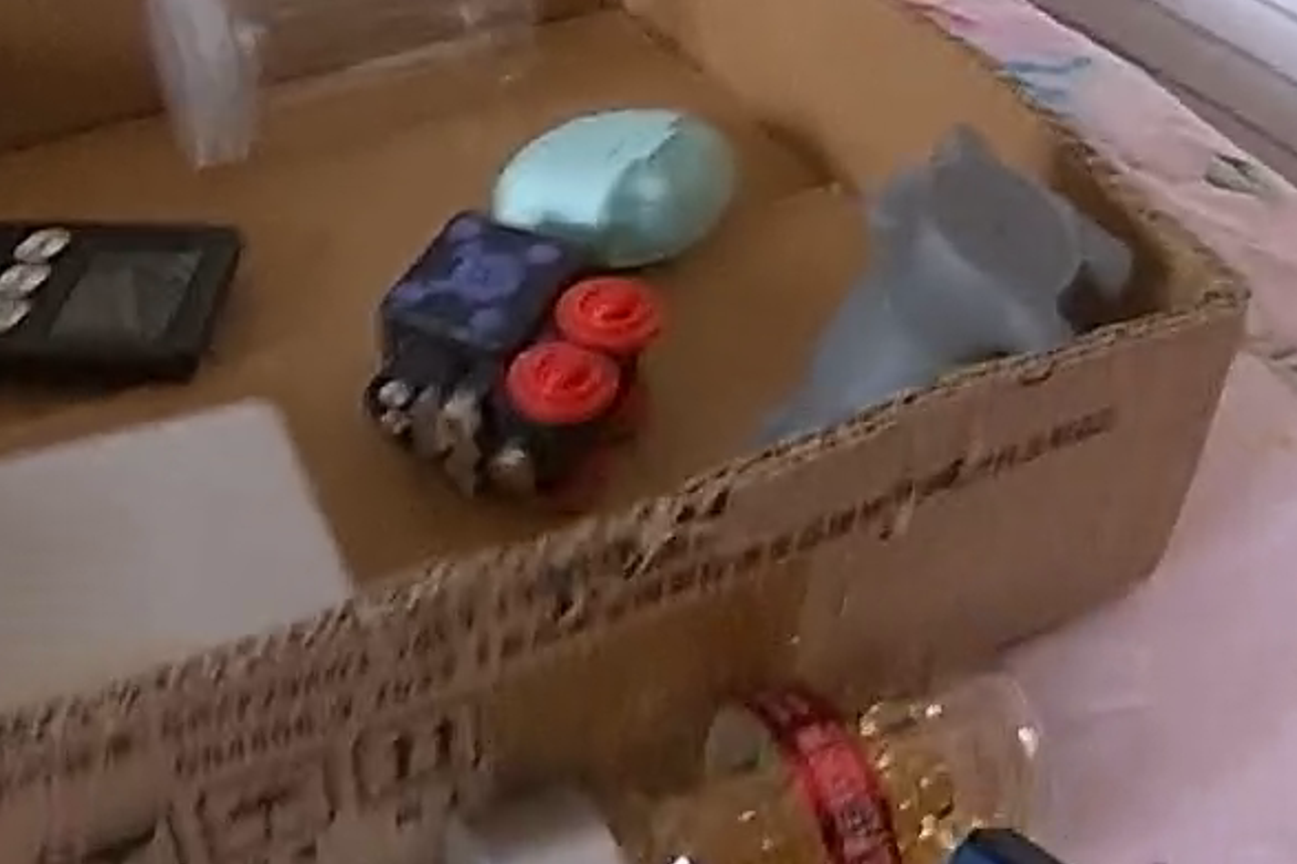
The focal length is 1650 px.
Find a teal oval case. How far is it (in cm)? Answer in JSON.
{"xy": [617, 184], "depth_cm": 34.9}
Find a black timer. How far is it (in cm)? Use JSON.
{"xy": [71, 301], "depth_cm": 35.1}
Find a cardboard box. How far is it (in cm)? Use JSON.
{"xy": [568, 610], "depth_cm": 23.4}
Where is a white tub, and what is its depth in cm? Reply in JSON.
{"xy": [71, 566], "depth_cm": 25.6}
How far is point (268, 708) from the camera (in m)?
0.221
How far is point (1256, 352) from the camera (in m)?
0.368
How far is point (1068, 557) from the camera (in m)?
0.288
